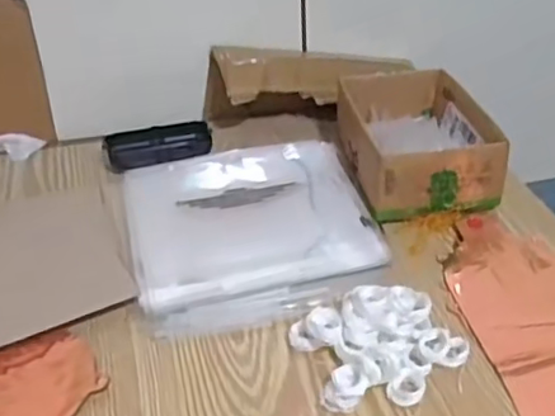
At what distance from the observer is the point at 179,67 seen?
0.849 metres

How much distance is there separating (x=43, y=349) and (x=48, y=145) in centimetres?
33.6

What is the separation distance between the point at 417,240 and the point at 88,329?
293mm

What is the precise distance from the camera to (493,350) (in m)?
0.530

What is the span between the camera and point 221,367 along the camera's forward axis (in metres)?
0.539

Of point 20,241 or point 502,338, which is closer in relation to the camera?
point 502,338

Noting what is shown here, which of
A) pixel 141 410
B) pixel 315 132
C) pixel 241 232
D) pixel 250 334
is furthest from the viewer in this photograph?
pixel 315 132

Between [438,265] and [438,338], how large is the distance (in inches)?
4.08

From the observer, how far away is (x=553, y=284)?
0.578 m

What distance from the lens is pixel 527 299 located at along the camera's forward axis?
56.7 centimetres

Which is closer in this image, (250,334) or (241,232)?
(250,334)

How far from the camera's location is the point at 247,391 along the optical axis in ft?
1.697

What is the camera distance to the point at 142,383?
1.726 ft

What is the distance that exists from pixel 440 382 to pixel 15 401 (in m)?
0.296

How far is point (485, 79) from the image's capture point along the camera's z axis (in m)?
1.113

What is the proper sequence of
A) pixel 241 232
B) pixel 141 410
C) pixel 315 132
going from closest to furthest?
pixel 141 410 < pixel 241 232 < pixel 315 132

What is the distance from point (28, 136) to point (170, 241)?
0.850 feet

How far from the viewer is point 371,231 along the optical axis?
64.9cm

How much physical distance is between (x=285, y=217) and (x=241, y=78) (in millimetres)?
217

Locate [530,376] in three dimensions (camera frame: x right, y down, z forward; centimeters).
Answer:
(18.1, 12.0, 50.5)

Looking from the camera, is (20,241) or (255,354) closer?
(255,354)

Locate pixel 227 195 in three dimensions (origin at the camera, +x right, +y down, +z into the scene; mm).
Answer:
(-48, -12, 709)

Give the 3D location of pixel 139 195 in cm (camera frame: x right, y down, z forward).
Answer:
(-13.3, -1.2, 71.1)
